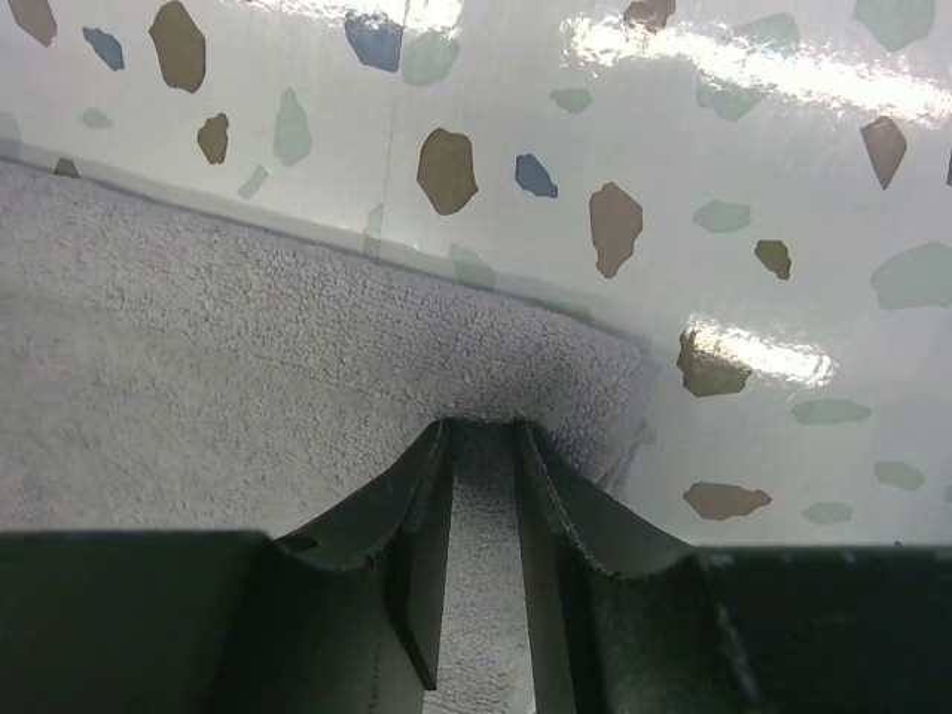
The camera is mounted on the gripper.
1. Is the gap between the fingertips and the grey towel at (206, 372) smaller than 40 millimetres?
Nope
